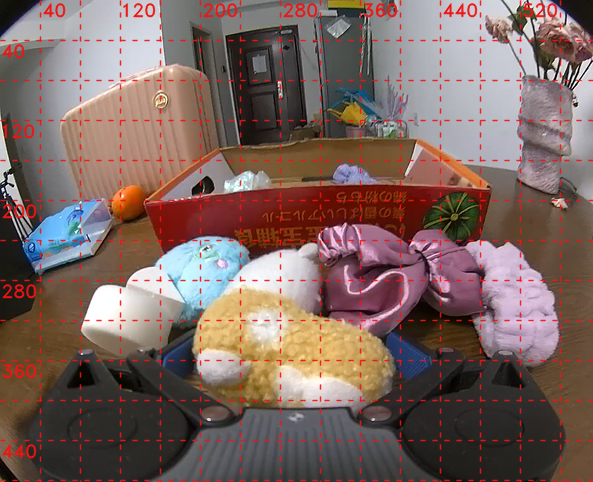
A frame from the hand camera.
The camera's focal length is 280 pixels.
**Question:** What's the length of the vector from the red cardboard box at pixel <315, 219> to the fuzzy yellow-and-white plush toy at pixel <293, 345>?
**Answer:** 15 centimeters

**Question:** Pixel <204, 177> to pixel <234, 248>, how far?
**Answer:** 19 centimeters

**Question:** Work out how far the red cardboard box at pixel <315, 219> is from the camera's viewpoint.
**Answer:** 23 centimeters

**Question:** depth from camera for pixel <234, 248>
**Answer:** 21 centimeters

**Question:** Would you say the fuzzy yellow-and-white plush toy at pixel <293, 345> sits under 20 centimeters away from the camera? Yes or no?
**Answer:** yes

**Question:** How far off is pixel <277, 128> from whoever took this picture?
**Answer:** 427 centimeters

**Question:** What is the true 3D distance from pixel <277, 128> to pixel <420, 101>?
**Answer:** 336 centimeters

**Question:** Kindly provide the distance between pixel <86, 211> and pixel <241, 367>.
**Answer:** 38 centimeters

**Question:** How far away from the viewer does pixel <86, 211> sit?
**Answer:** 31 centimeters

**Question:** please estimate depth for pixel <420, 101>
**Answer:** 138 centimeters

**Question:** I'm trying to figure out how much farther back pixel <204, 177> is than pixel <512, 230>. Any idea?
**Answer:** 8 centimeters

